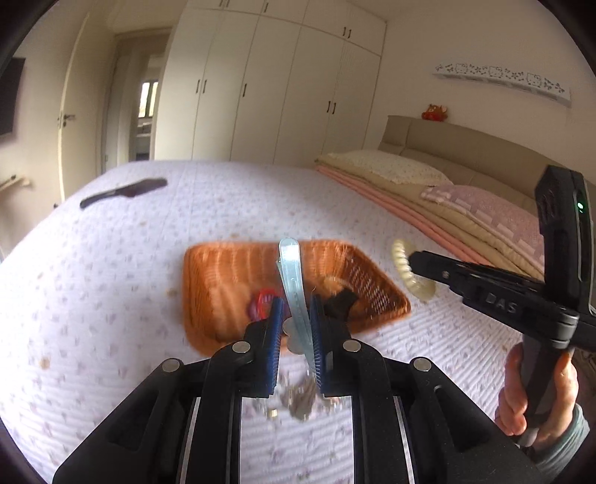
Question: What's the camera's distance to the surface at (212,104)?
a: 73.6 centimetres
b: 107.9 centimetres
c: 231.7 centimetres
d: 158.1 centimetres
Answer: d

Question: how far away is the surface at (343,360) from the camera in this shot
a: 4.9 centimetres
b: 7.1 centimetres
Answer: b

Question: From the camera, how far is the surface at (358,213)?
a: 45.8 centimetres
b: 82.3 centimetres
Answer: b

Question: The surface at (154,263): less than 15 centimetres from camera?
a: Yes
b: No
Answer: b

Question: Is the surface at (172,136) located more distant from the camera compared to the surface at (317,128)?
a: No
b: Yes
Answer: a

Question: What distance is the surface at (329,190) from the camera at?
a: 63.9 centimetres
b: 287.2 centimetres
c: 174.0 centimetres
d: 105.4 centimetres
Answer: d

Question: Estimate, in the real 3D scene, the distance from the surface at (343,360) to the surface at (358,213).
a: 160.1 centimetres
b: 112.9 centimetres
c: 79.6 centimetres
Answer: c

